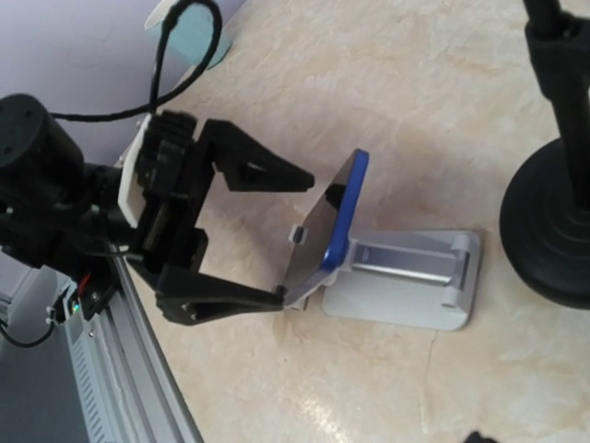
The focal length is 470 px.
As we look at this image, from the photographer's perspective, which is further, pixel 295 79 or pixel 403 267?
pixel 295 79

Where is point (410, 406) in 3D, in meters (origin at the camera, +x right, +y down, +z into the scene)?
(0.072, 0.111, 0.267)

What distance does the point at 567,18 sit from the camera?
0.458ft

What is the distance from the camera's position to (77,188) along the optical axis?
309 mm

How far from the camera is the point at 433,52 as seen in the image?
397mm

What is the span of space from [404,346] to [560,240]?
11.5 cm

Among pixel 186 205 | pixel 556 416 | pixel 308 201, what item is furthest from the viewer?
pixel 308 201

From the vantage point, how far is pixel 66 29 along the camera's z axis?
2.179ft

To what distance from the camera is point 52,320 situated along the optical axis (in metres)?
0.62

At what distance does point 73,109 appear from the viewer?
724 millimetres

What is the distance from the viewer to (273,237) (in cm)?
41.7

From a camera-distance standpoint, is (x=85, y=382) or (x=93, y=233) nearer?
(x=93, y=233)

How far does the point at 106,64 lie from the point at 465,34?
0.57 m

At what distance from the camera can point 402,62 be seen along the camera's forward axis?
0.42 meters

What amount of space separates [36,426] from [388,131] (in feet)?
1.81

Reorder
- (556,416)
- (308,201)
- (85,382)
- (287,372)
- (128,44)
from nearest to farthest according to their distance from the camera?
1. (556,416)
2. (287,372)
3. (308,201)
4. (85,382)
5. (128,44)

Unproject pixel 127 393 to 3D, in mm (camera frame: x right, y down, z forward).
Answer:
(-164, 173, 443)

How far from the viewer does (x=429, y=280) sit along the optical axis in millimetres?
269

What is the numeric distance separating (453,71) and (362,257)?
0.632ft

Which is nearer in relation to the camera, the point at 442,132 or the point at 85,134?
the point at 442,132

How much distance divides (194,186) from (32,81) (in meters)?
0.53

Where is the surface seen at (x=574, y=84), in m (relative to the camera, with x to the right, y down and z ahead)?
(0.104, -0.050, 0.153)

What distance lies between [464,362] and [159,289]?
0.19m
